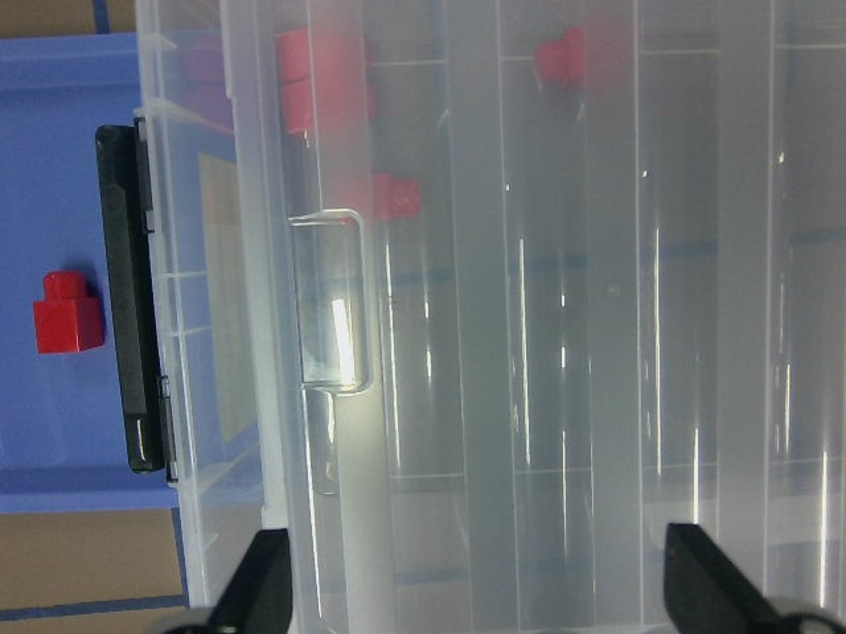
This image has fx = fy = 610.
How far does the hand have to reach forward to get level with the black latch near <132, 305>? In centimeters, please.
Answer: 15.4 cm
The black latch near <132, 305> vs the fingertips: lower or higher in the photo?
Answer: higher
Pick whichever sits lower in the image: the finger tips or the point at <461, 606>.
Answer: the point at <461, 606>
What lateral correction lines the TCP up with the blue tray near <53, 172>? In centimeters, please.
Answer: left: 28.6 cm
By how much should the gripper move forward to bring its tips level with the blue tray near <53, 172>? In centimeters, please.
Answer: 29.9 cm
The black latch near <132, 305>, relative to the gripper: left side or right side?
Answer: left
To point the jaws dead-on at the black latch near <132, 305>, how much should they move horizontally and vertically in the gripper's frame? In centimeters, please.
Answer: left: 16.2 cm, then up: 4.7 cm
